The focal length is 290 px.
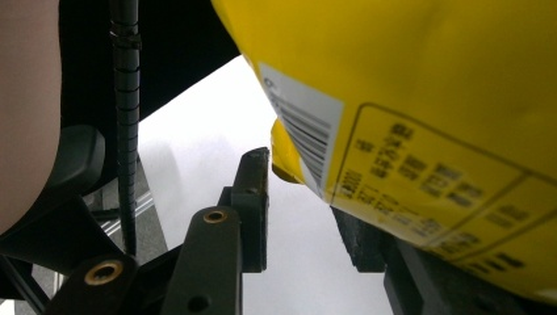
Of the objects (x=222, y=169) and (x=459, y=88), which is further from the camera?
(x=222, y=169)

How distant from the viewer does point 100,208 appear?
1334 millimetres

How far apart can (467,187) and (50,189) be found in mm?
273

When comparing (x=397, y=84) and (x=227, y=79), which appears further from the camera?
(x=227, y=79)

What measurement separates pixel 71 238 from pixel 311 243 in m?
0.22

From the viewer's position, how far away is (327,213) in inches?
8.97

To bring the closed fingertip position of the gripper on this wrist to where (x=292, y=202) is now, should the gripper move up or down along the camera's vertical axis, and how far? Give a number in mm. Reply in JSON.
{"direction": "down", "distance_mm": 30}

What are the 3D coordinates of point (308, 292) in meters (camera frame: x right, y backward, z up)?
(0.021, -0.197, -0.093)

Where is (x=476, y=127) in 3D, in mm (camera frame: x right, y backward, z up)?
(30, -42, 5)

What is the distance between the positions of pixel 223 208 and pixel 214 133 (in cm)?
27.6

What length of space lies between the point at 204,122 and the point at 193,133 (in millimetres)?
19

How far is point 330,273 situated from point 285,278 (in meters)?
0.03

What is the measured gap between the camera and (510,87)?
0.123 feet

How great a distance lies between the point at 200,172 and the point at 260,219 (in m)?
0.24

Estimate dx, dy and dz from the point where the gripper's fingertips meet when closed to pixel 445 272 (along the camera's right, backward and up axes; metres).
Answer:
(0.024, 0.057, -0.014)

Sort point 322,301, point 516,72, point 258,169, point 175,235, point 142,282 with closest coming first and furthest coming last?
point 516,72 < point 142,282 < point 258,169 < point 322,301 < point 175,235

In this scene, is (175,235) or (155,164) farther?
(155,164)

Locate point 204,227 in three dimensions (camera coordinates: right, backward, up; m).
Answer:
(-0.018, -0.070, -0.017)

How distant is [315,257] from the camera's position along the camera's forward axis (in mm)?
210

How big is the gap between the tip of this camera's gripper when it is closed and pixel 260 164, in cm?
2.0

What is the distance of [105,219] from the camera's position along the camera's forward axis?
1.26 meters

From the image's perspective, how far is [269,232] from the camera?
23.7 centimetres

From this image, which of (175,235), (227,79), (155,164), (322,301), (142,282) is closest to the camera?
(142,282)

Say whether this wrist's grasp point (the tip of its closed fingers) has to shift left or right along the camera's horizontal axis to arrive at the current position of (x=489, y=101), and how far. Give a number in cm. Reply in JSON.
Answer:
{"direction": "right", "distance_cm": 2.1}

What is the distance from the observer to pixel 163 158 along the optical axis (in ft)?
1.15

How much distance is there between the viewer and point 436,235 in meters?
0.06

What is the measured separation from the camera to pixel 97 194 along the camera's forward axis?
1392 millimetres
